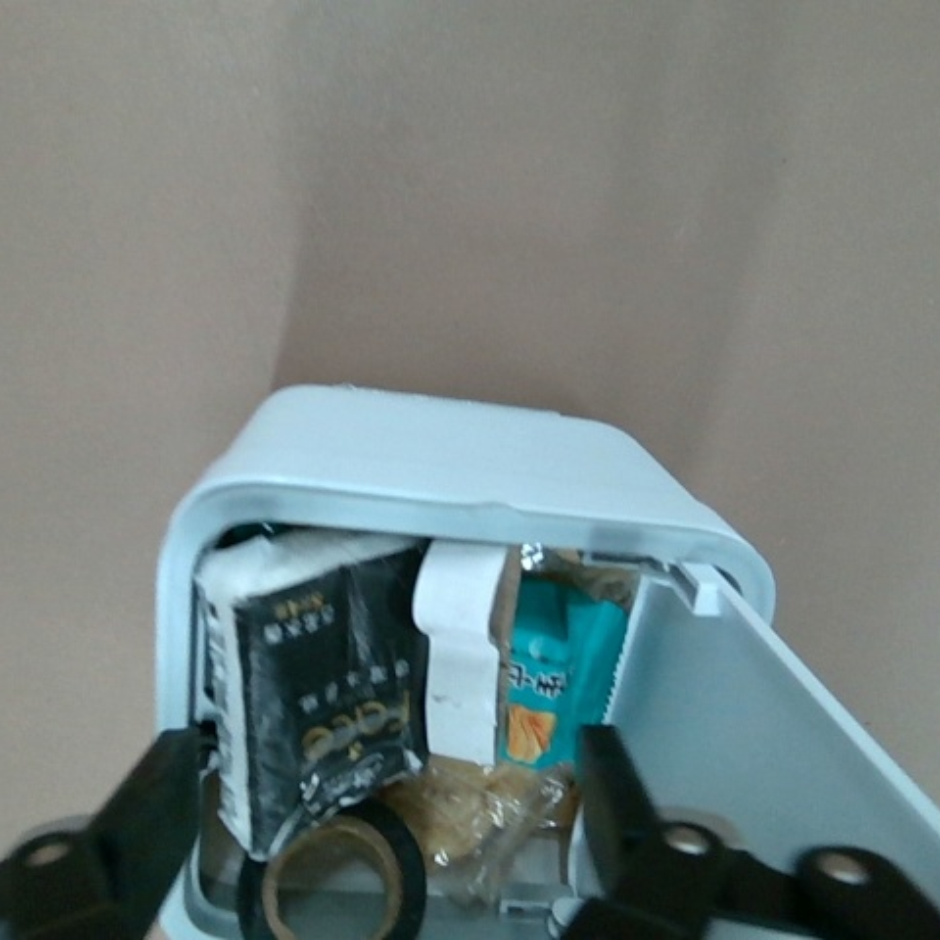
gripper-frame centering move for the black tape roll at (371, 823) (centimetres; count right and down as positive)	[-0.9, 4.8]
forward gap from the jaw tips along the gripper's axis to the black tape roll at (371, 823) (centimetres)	4.9
